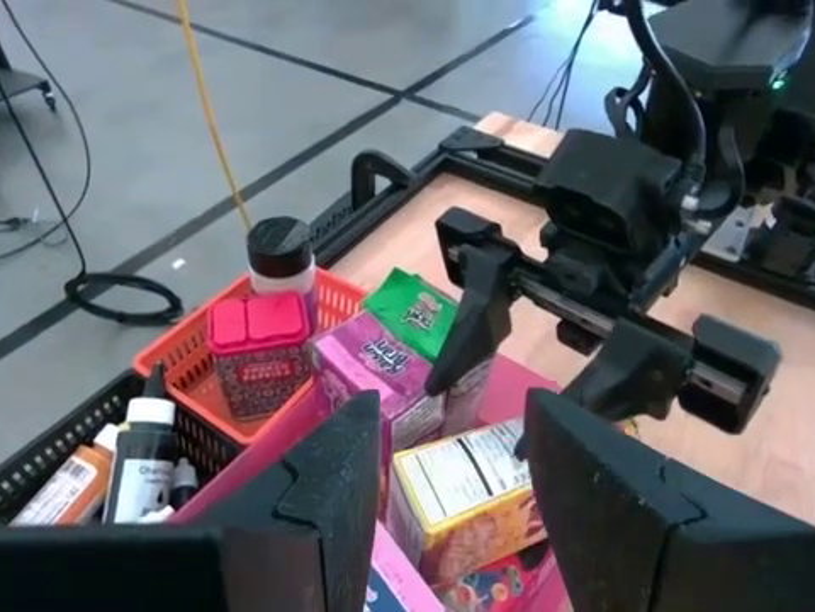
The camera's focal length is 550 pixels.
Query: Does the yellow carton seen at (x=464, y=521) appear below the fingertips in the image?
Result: Yes.
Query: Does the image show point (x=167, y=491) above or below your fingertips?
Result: In the image, point (x=167, y=491) is below the fingertips.
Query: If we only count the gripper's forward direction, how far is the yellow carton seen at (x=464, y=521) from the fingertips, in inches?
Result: Estimated 3.8 in.
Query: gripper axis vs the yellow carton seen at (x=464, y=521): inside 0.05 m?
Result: No
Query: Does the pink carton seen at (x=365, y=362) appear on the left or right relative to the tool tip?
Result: left
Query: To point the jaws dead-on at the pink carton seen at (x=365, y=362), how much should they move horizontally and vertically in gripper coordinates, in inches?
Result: You'd move 1.1 in to the left and 2.8 in down.
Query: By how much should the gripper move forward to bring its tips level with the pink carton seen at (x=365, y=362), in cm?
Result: Looks like 17.2 cm.
